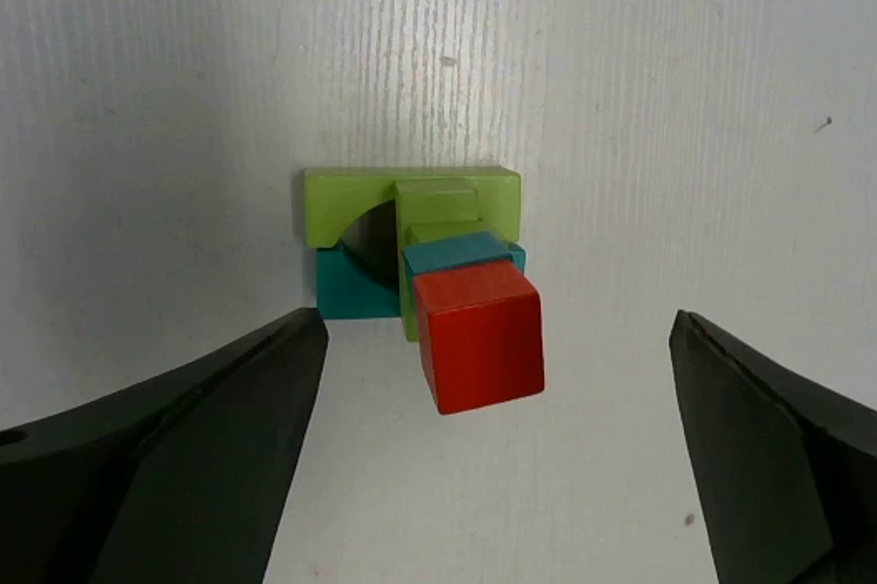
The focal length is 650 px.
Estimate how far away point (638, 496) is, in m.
0.318
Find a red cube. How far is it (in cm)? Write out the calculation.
Pixel: (478, 310)
Edges: (470, 267), (493, 403)
Size in the image = √((493 − 470)² + (403 − 267)²) = 138 px
Actual size ≈ 3.2 cm
Distance = focal length × actual size ÷ size in the image = 650 × 3.2 ÷ 138 = 15.1 cm
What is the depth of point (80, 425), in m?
0.081
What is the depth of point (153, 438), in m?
0.082
